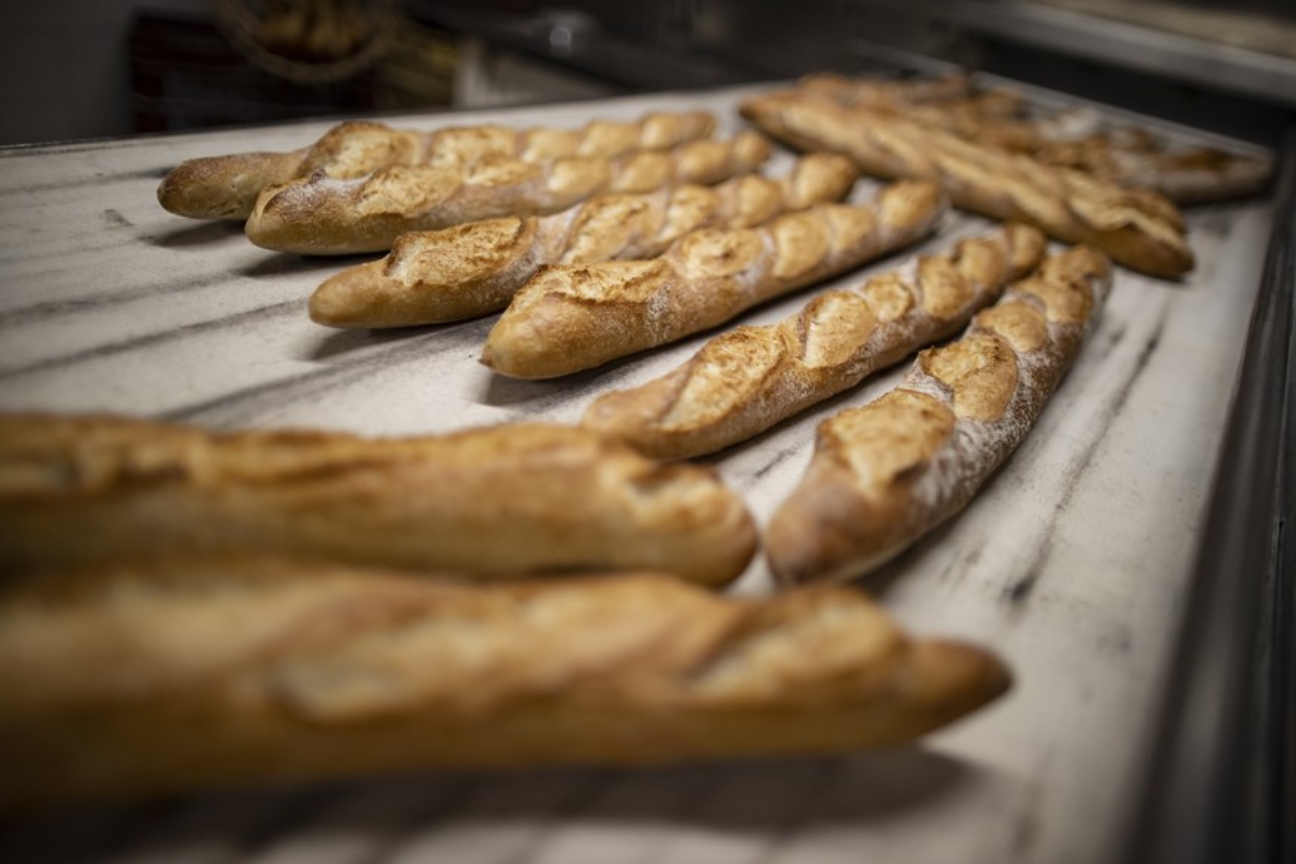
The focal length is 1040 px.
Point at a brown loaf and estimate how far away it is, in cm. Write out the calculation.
Position in the image: (407, 147)
Edge pixels: (158, 192), (714, 120)
Size in the image = √((714 − 158)² + (192 − 120)²) = 561 px
True size ≈ 44.0 cm
Depth = focal length × true size ÷ size in the image = 1040 × 44.0 ÷ 561 = 81.6 cm
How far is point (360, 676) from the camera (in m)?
0.416
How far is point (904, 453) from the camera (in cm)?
56.5
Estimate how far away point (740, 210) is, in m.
0.880
